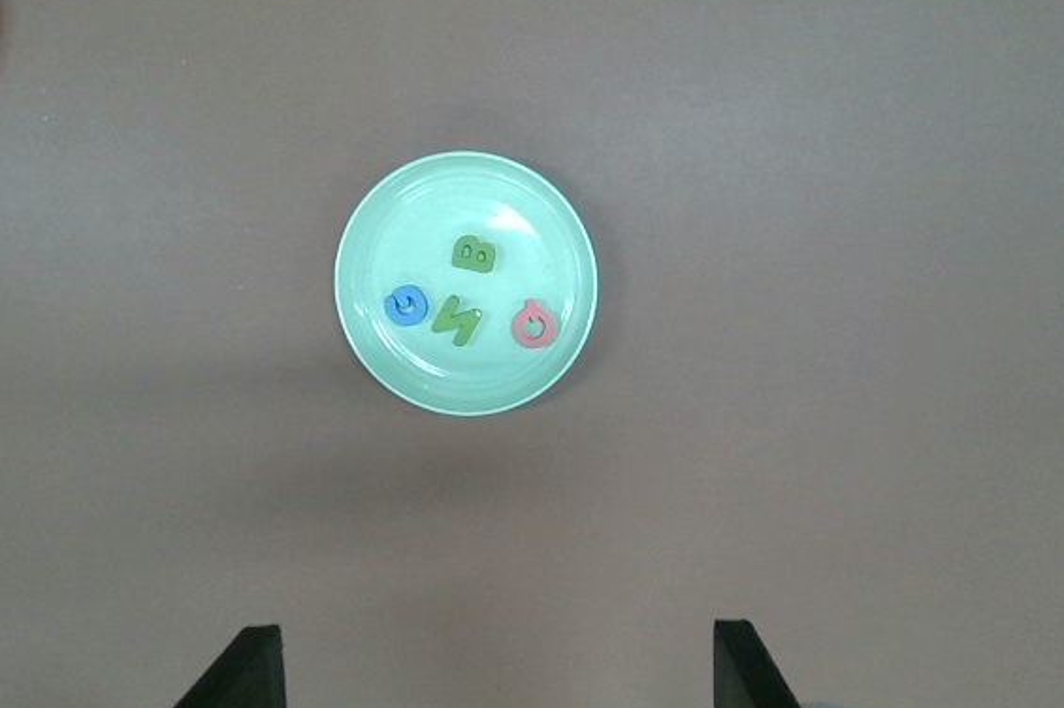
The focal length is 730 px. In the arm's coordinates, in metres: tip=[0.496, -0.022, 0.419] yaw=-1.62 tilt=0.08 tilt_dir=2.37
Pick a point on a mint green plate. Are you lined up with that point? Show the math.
Mint green plate: pixel (464, 281)
Where the gripper would land: (554, 356)
Offset right in the picture ≈ -0.070 m
Offset up in the picture ≈ 0.058 m
Picture right, in the arm's axes = (cos(yaw), sin(yaw)) = (cos(-1.62), sin(-1.62)) = (-0.049, -0.999)
Picture up, in the arm's axes = (-sin(yaw), cos(yaw)) = (0.999, -0.049)
Move = offset right × picture right + offset up × picture up = -0.070 × (-0.049, -0.999) + 0.058 × (0.999, -0.049) = (0.061, 0.067) m
New position = tip + move = (0.496, -0.022) + (0.061, 0.067) = (0.557, 0.045) m
Length of the move = √(0.061² + 0.067²) = 0.091 m
Lined up (within 0.02 m)? 0.091 ≥ 0.02, so no
